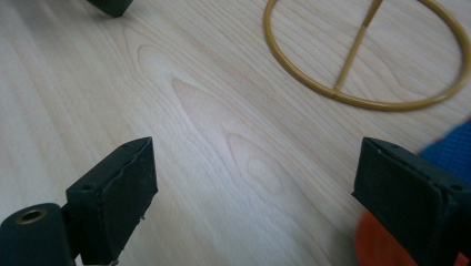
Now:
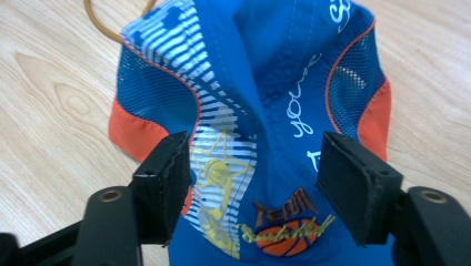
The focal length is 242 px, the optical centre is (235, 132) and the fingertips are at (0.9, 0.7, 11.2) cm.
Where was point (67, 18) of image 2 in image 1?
[240, 46]
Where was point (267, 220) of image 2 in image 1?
out of view
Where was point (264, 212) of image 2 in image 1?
out of view
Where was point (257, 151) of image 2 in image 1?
out of view
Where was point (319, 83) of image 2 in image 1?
out of view
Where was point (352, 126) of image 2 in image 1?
out of view
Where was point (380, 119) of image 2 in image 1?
out of view
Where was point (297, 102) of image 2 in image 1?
out of view
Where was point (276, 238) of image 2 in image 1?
out of view
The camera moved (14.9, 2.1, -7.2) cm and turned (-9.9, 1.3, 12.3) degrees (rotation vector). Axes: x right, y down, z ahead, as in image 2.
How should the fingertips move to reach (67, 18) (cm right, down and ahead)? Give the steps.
In image 1: (240, 46)
Lens distortion: small
Corrected for the turn = (240, 46) rotated by (9.9, -1.3, -12.3) degrees = (210, -3)
Shift in x = 210 - 67 = 143 px
Pixels from centre = 210 - 235 = -25 px
Depth = (focal length * move right - pixels from centre * move ahead) / shift = (242 * 14.9 - (-25) * (-7.2)) / 143 = (3605.8 - 180) / 143 = 3425.8 / 143 = 24.0 cm
Right of the camera: about -16.8 cm
Down from the camera: about -11.5 cm
From the fingertips = (right, down, depth) - fingertips = (-16.8, -11.5, 24.0) - (0.9, 0.7, 11.2) = (-17.7, -12.2, 12.8) cm
If I closed now, would that point be between the fingertips? no
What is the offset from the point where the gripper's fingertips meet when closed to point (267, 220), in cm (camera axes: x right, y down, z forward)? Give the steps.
In image 1: out of view, so can't triangulate
Estimated depth: about 12.3 cm
Right of the camera = (x - centre x) * depth / focal length = (267 - 235) * 12.3 / 242 = 1.6 cm
Down from the camera = (y - centre y) * depth / focal length = (220 - 132) * 12.3 / 242 = 4.5 cm
From the fingertips = (right, down, depth) - fingertips = (1.6, 4.5, 12.3) - (0.9, 0.7, 11.2) = (0.7, 3.8, 1.1) cm
If I closed now, would that point be between the fingertips? no
